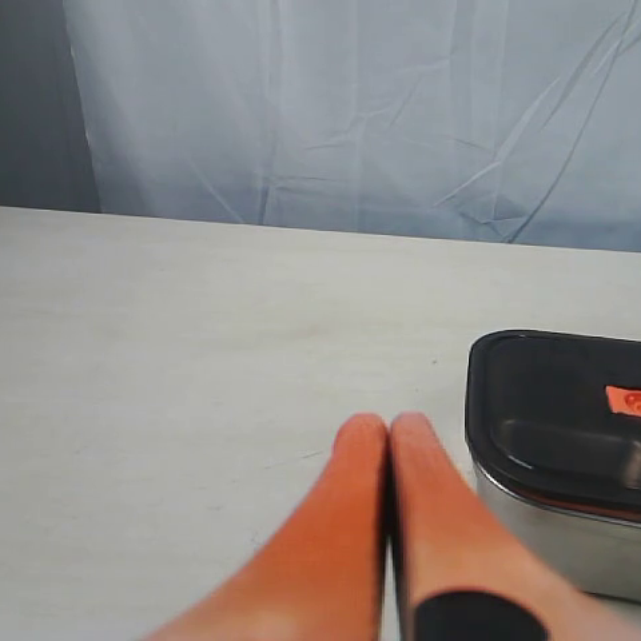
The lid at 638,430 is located 24.3 centimeters from the end effector's fingertips.
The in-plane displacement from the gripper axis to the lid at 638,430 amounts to 12.5 centimeters right and 10.6 centimeters down.
